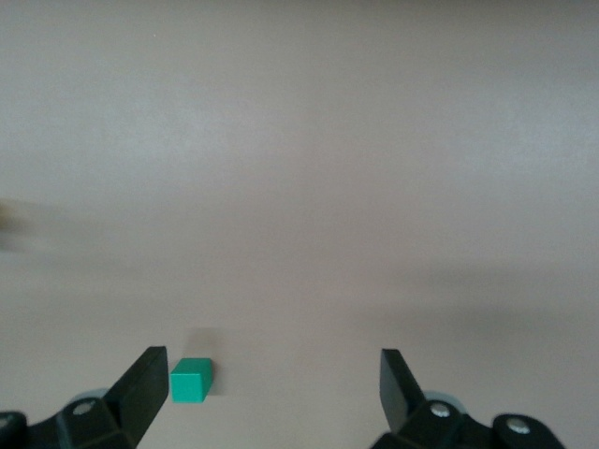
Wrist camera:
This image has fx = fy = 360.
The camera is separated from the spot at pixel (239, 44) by 53.1 centimeters.
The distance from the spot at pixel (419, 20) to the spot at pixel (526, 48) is 15.8 centimeters.
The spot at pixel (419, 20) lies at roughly 51.5 centimeters from the camera.
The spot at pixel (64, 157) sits 56.4 centimeters from the camera.
